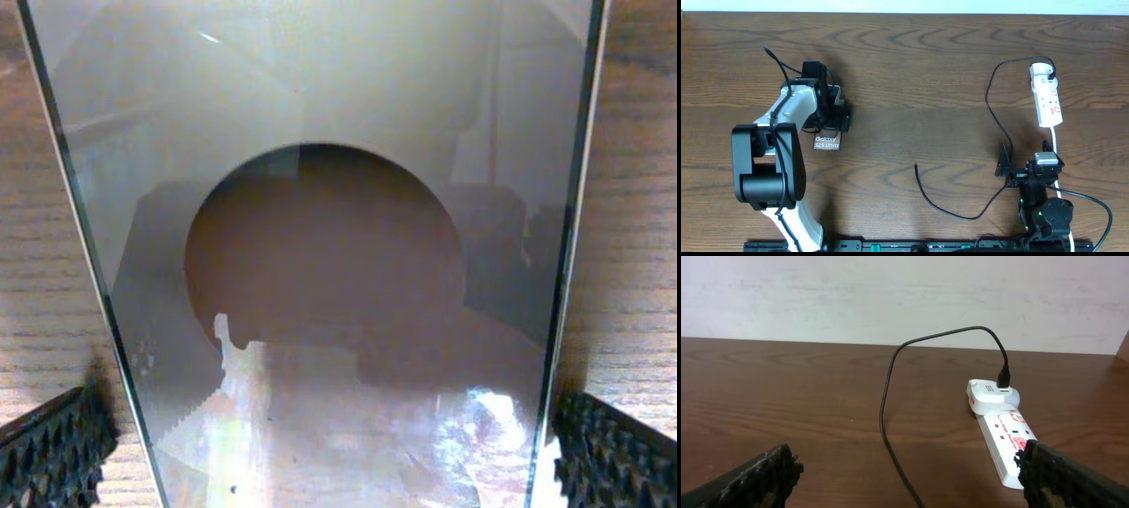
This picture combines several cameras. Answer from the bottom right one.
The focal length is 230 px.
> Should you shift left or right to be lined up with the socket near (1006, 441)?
right
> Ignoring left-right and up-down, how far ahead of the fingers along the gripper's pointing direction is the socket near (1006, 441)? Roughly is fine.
16 cm
